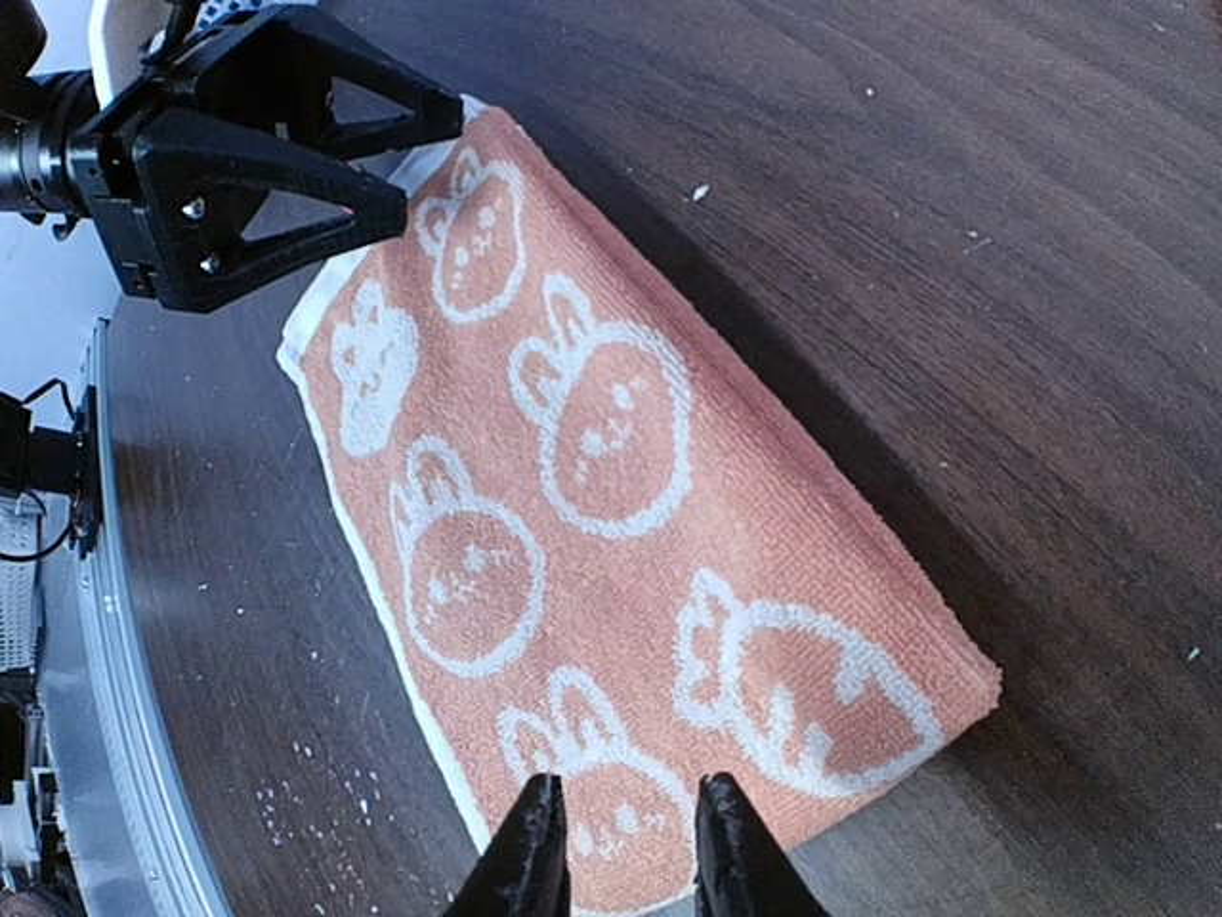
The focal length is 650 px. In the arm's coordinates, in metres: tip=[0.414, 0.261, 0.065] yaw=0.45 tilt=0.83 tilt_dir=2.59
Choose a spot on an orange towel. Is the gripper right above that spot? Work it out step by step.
Orange towel: at (638, 593)
Spot straight below the gripper: (717, 760)
Error right in the picture: about -0.018 m
Error up in the picture: about 0.036 m
Picture right, in the arm's axes = (cos(yaw), sin(yaw)) = (cos(0.45), sin(0.45)) = (0.900, 0.435)
Picture up, in the arm's axes = (-sin(yaw), cos(yaw)) = (-0.435, 0.900)
Move = error right * picture right + error up * picture up = -0.018 * (0.900, 0.435) + 0.036 * (-0.435, 0.900) = (-0.032, 0.025) m
Target = tip + move = (0.414, 0.261) + (-0.032, 0.025) = (0.382, 0.286) m
Length of the move = sqrt((-0.032)^2 + 0.025^2) = 0.041 m
Lined up (within 0.02 m)? 0.041 >= 0.02, so no
